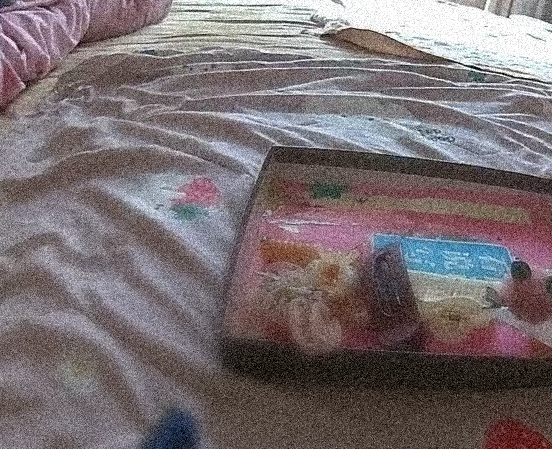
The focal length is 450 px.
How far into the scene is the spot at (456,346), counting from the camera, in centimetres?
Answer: 27.6
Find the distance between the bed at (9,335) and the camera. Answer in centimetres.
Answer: 27.6
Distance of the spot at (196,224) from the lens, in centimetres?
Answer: 37.9
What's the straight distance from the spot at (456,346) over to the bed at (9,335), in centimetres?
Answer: 31.3
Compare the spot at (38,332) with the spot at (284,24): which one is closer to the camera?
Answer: spot at (38,332)
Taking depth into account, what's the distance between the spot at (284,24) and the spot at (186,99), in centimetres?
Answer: 56.4
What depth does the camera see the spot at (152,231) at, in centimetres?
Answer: 37.1
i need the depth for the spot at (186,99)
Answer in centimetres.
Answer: 61.4
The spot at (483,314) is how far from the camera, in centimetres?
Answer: 27.6
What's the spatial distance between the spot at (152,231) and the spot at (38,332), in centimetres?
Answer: 12.9
